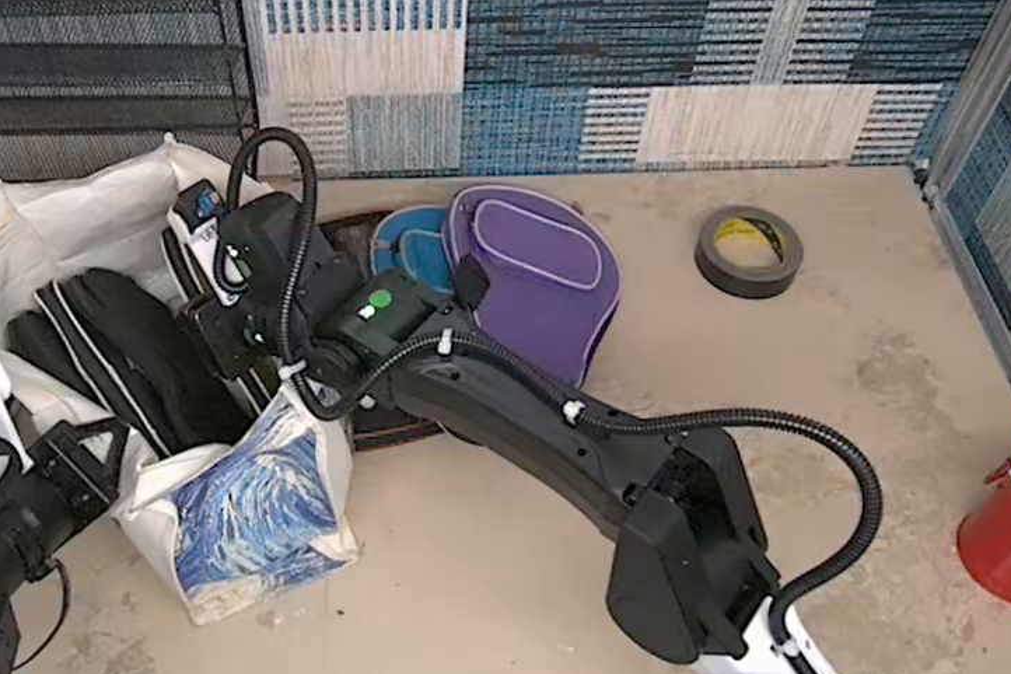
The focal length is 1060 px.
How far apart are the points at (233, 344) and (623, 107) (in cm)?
59.1
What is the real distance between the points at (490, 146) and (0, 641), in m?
0.809
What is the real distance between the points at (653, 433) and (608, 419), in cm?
2.8
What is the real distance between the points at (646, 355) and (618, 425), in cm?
44.7
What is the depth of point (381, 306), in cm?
70.4
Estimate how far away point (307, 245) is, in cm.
72.4
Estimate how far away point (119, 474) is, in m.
0.767
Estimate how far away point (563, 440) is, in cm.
63.1
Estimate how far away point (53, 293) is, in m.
0.937
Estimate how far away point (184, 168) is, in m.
0.892
